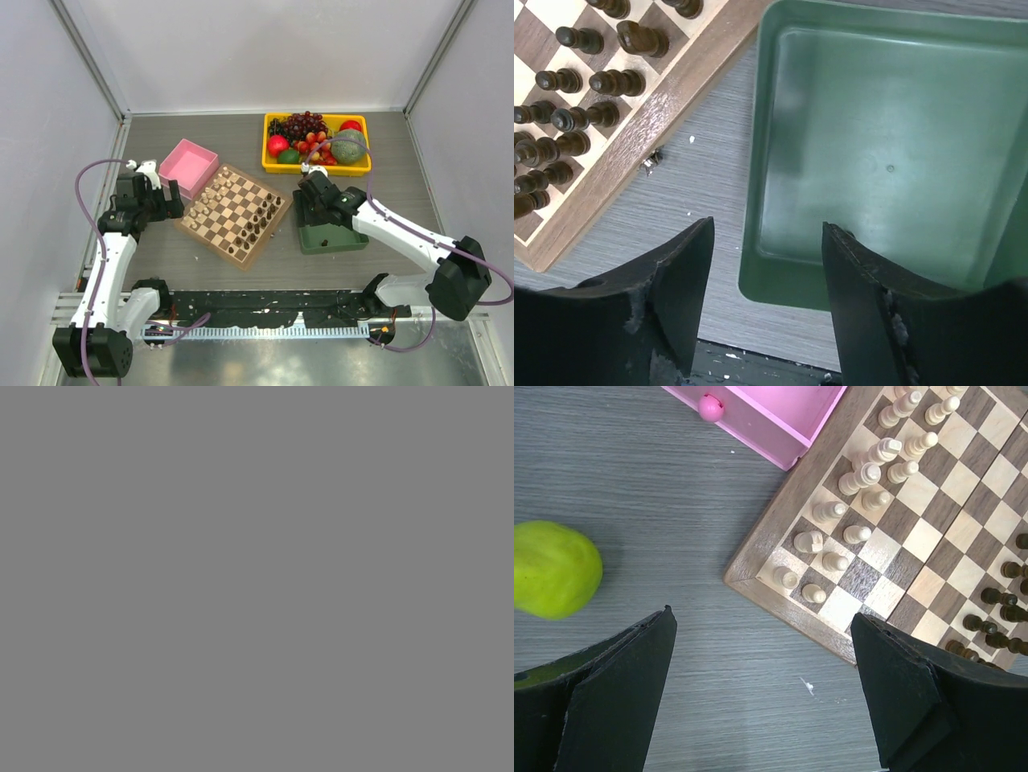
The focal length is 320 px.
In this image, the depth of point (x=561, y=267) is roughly 11in.
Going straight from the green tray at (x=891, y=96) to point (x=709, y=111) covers 5in.
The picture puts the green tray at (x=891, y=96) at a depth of 9in.
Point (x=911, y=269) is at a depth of 10in.
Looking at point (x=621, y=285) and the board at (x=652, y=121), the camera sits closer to point (x=621, y=285).
